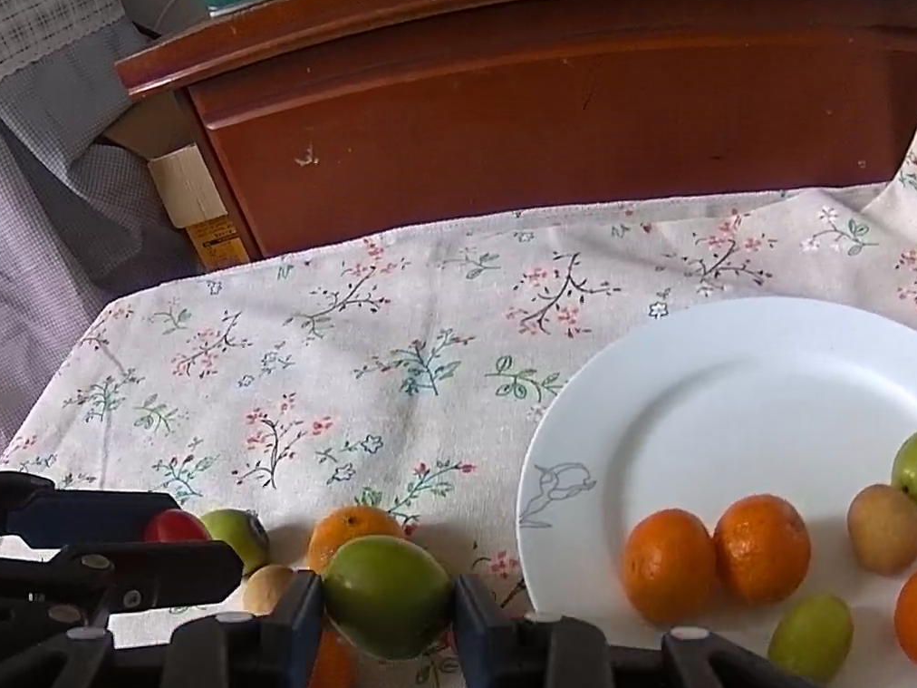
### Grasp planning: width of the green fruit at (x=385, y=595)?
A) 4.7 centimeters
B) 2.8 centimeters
B

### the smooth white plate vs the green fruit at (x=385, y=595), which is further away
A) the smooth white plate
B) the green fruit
A

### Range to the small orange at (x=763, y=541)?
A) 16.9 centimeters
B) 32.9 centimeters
A

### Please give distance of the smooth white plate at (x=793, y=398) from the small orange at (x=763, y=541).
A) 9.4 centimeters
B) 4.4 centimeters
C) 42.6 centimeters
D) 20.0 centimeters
A

